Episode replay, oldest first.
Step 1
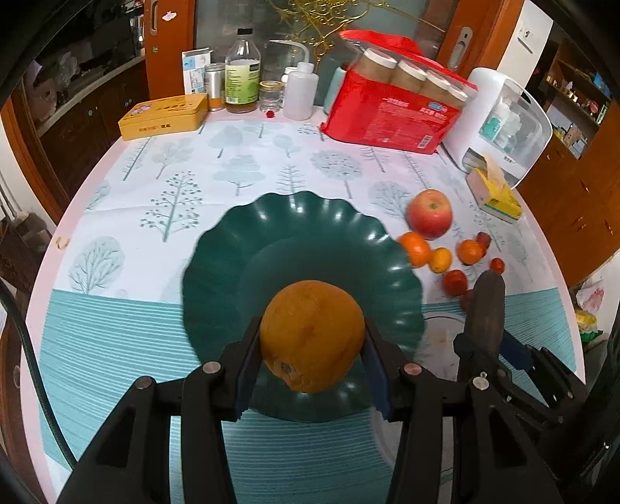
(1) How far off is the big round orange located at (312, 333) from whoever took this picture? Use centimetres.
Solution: 9.3 centimeters
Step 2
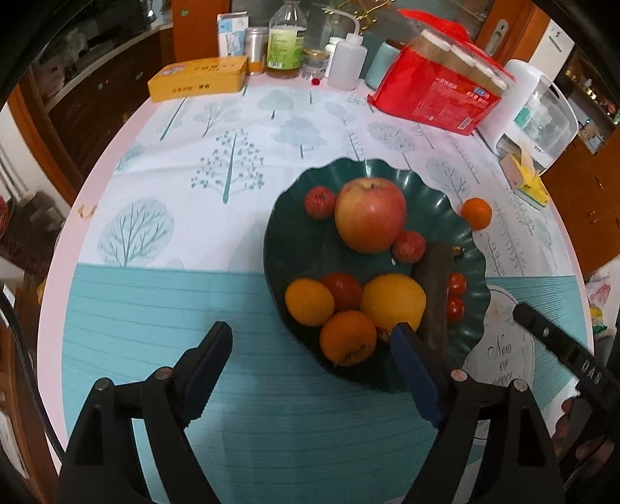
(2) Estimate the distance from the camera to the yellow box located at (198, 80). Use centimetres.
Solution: 29.1 centimeters
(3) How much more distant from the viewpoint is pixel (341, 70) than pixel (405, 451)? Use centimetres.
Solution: 19.8 centimeters
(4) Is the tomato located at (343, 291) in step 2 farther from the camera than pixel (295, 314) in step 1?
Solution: yes
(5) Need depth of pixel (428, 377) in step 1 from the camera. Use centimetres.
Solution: 6.9 centimeters
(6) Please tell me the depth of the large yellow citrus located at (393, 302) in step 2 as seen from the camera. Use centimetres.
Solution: 15.7 centimeters
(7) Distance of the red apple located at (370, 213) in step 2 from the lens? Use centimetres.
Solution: 18.1 centimeters
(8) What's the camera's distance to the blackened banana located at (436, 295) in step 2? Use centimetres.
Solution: 18.1 centimeters
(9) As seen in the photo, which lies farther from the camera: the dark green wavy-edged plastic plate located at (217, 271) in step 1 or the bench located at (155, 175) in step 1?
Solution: the bench
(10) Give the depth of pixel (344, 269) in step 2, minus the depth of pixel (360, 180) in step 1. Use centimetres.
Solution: -14.4 centimeters
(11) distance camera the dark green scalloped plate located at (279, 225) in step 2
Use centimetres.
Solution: 20.2 centimeters
